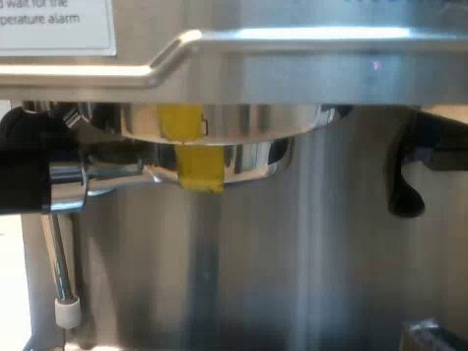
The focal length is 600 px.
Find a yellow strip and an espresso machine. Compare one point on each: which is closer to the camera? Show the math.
Yellow strip: at (189, 158), depth ~ 20.3 cm
Espresso machine: at (243, 266), depth ~ 29.5 cm
Comparison: 20.3 < 29.5
Closer: yellow strip
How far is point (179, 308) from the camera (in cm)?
31.1
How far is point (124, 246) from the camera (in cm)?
29.8
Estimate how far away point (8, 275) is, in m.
0.412
